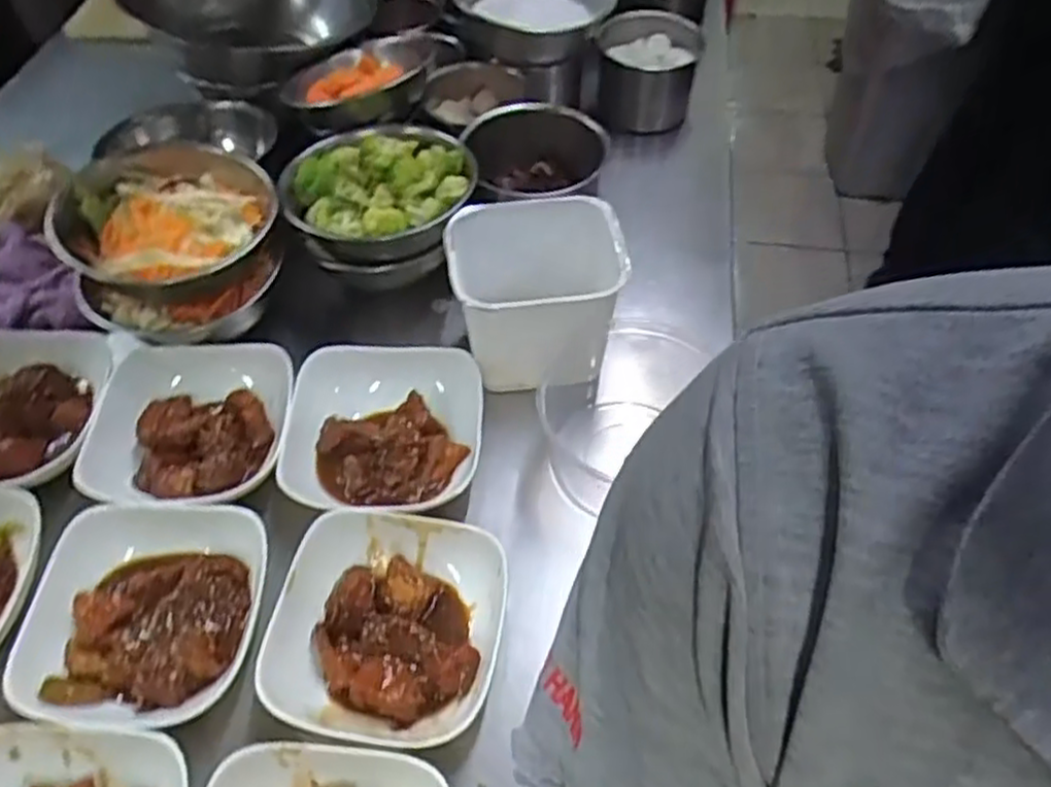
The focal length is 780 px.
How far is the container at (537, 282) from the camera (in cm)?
64.3
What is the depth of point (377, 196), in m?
0.670
